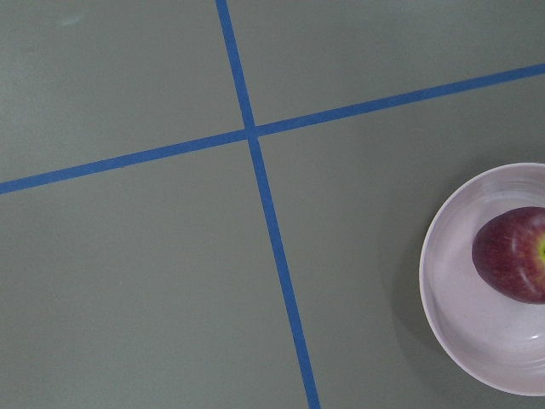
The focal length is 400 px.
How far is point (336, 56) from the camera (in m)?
0.374
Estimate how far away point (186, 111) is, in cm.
36.7
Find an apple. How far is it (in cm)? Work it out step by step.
Location: (515, 256)
Opposite edges: (508, 211), (508, 296)
Apparent size = 296 - 211 = 85 px
Real size ~ 6.8 cm
Depth = focal length * real size / apparent size = 400 * 6.8 / 85 = 32.0 cm
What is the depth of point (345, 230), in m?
0.364
